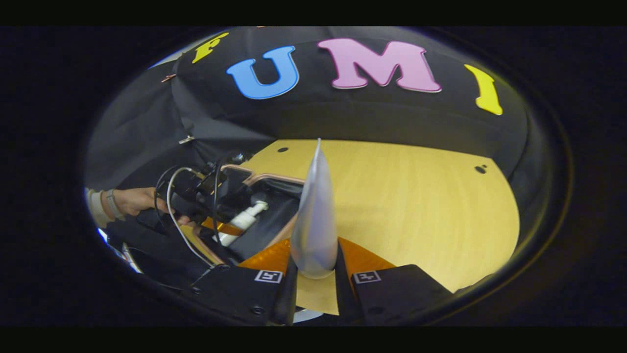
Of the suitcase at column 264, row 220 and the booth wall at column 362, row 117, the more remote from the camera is the booth wall.
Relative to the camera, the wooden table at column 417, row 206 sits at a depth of 33 centimeters.
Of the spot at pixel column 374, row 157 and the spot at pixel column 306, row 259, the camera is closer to the spot at pixel column 306, row 259.
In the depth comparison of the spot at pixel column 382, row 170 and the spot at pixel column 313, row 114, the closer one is the spot at pixel column 382, row 170.
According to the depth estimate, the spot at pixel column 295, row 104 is 54 centimeters from the camera.
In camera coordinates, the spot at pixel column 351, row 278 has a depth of 7 centimeters.
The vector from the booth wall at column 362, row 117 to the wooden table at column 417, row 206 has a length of 43 centimeters.
